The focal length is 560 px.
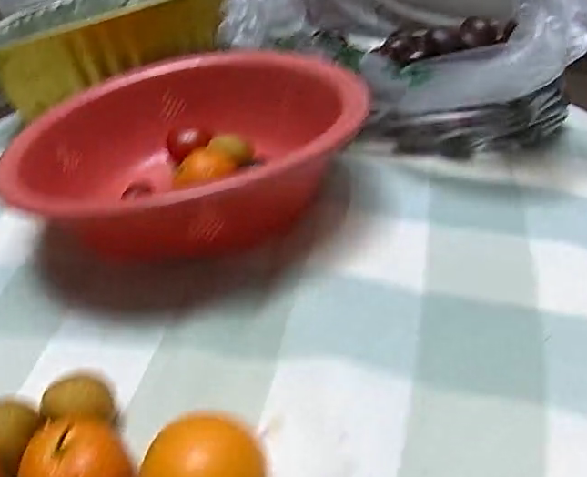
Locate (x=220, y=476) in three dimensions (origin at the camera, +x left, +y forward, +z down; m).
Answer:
(0.018, 0.137, 0.063)

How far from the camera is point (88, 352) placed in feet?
0.729

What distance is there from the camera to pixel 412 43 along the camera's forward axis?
40.2 centimetres

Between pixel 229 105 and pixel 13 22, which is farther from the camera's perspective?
pixel 13 22

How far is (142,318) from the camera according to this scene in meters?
0.236

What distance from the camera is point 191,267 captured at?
0.861 ft

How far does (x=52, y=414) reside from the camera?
17.3 cm

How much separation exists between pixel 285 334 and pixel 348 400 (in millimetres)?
41

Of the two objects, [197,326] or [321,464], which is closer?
[321,464]

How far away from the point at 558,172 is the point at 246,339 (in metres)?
0.231

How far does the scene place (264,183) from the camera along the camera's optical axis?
0.214 meters

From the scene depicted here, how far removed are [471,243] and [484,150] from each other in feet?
0.347

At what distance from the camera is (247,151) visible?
12.50 inches

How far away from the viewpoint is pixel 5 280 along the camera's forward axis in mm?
274

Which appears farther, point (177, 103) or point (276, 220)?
point (177, 103)

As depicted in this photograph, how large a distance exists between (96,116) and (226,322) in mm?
181

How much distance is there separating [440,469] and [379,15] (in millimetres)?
368

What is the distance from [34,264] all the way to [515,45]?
0.280m

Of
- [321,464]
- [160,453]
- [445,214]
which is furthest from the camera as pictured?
[445,214]

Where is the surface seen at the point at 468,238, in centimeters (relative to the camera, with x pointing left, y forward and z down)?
(-8.6, 26.8, -0.4)

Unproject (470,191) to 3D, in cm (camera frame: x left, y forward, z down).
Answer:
(-9.8, 30.3, -3.1)

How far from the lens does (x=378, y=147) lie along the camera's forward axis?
1.141ft

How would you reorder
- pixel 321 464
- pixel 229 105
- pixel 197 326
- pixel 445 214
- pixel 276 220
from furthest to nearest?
pixel 229 105 → pixel 445 214 → pixel 276 220 → pixel 197 326 → pixel 321 464
